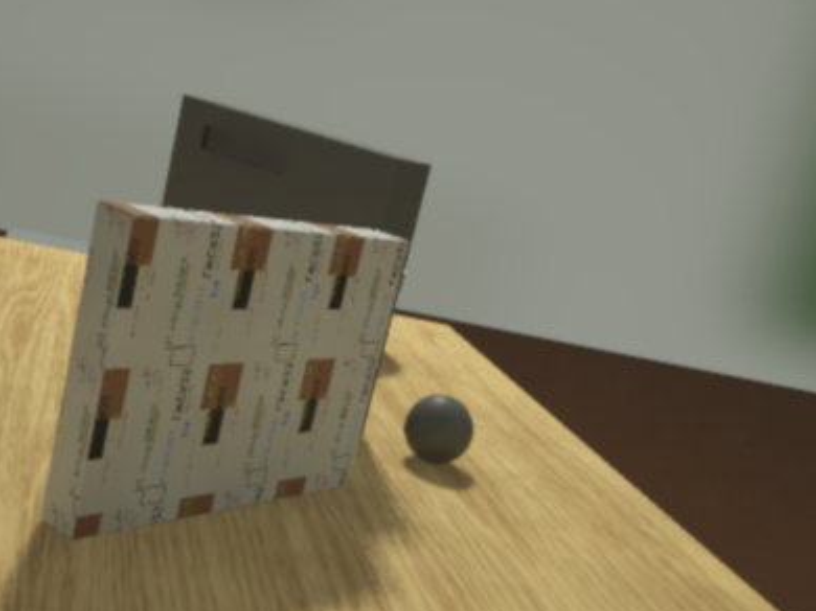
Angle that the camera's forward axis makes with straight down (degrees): 80
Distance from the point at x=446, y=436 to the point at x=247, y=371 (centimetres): 16.7
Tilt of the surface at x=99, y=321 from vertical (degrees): 0
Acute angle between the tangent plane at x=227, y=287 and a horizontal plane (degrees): 90
